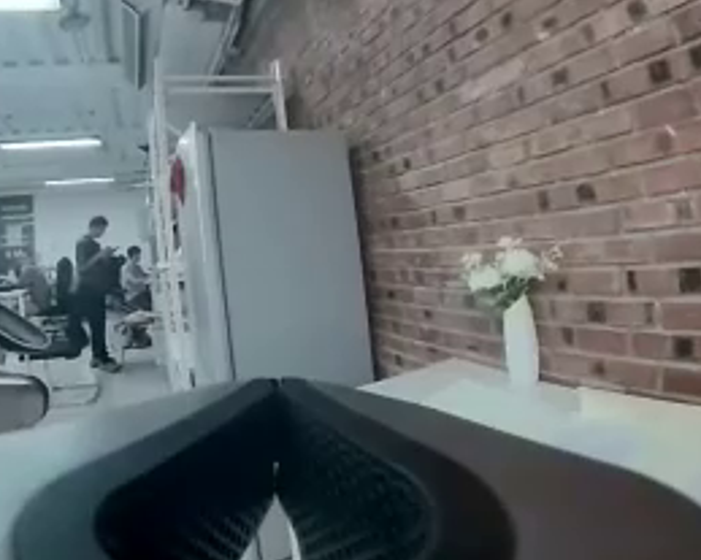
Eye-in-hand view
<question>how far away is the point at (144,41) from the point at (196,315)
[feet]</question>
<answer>6.9 feet</answer>
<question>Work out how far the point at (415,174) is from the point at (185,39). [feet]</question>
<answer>6.8 feet</answer>
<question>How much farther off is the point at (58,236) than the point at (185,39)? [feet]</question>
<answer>3.9 feet</answer>
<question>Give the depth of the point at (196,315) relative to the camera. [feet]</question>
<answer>4.7 feet</answer>
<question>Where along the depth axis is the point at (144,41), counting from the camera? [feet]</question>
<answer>7.3 feet</answer>
